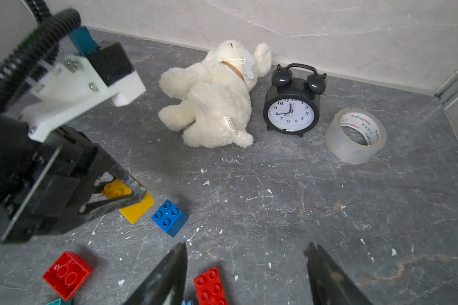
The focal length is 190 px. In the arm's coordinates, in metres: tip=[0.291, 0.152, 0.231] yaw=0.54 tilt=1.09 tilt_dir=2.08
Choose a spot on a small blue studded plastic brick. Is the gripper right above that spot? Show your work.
Small blue studded plastic brick: pixel (168, 217)
Going straight down, the gripper lands at: (241, 279)
Error right in the picture ≈ -0.105 m
Error up in the picture ≈ 0.063 m
Picture right, in the arm's axes = (cos(yaw), sin(yaw)) = (cos(0.54), sin(0.54)) = (0.858, 0.514)
Picture up, in the arm's axes = (-sin(yaw), cos(yaw)) = (-0.514, 0.858)
Move = error right * picture right + error up * picture up = -0.105 * (0.858, 0.514) + 0.063 * (-0.514, 0.858) = (-0.122, 0.000) m
Goal = tip + move = (0.291, 0.152) + (-0.122, 0.000) = (0.169, 0.152) m
Length of the move = sqrt((-0.122)^2 + 0.000^2) = 0.122 m
Lined up (within 0.02 m)? 0.122 >= 0.02, so no
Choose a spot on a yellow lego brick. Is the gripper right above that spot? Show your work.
Yellow lego brick: pixel (116, 189)
Going straight down, the gripper lands at: (241, 279)
Error right in the picture ≈ -0.130 m
Error up in the picture ≈ 0.062 m
Picture right, in the arm's axes = (cos(yaw), sin(yaw)) = (cos(0.54), sin(0.54)) = (0.858, 0.514)
Picture up, in the arm's axes = (-sin(yaw), cos(yaw)) = (-0.514, 0.858)
Move = error right * picture right + error up * picture up = -0.130 * (0.858, 0.514) + 0.062 * (-0.514, 0.858) = (-0.143, -0.014) m
Goal = tip + move = (0.291, 0.152) + (-0.143, -0.014) = (0.148, 0.138) m
Length of the move = sqrt((-0.143)^2 + (-0.014)^2) = 0.144 m
Lined up (within 0.02 m)? 0.144 >= 0.02, so no
